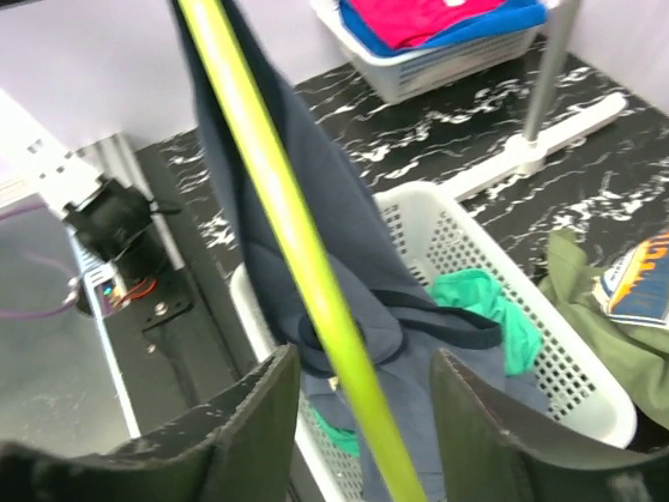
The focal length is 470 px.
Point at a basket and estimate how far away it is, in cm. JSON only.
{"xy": [439, 240], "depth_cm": 56.2}
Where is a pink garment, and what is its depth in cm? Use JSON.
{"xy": [402, 23], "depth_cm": 70.8}
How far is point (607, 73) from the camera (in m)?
0.780
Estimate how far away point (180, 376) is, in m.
0.556
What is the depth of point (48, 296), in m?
0.639
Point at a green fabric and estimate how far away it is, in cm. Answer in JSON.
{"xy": [471, 290], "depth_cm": 50.4}
